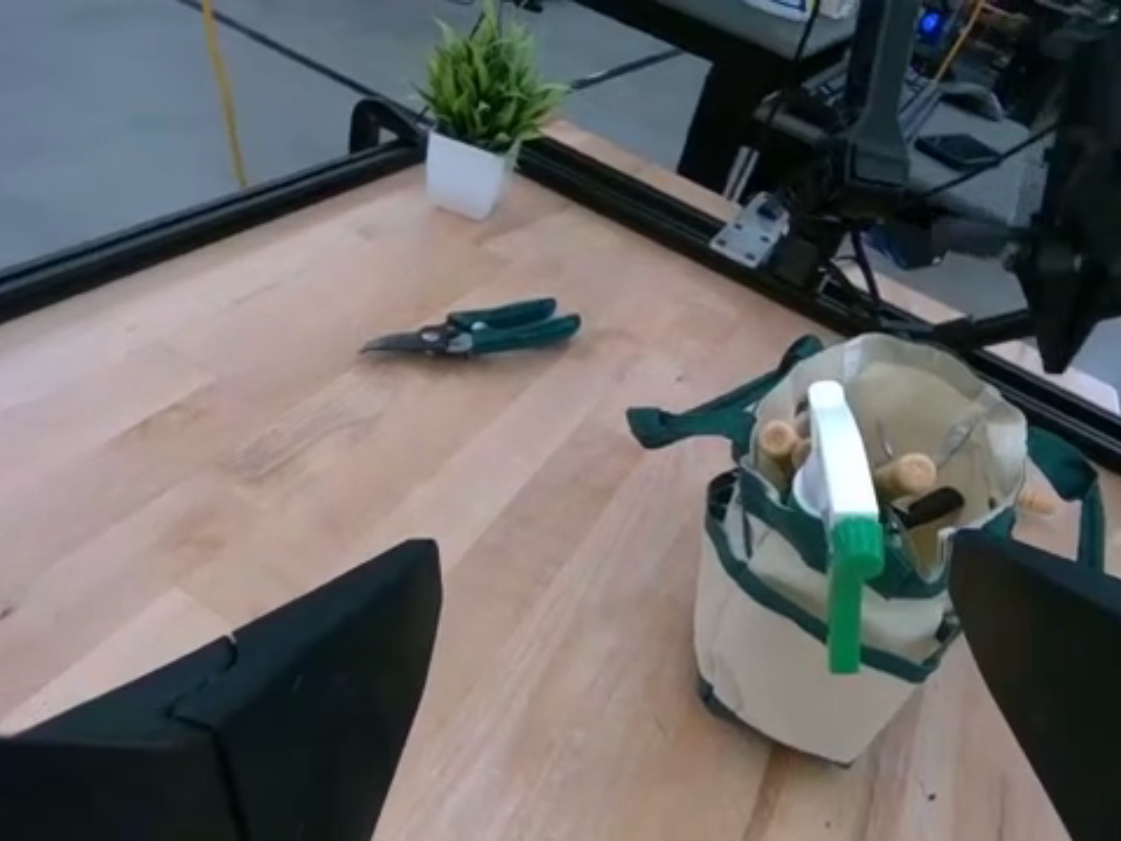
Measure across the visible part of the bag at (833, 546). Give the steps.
True size ≈ 20.7 cm
Endpoints: (696, 603), (1070, 449)
Apparent size = √((1070 - 696)² + (603 - 449)²) = 404 px
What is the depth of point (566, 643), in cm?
39.2
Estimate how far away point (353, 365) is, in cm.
50.1
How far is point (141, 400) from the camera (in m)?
0.431
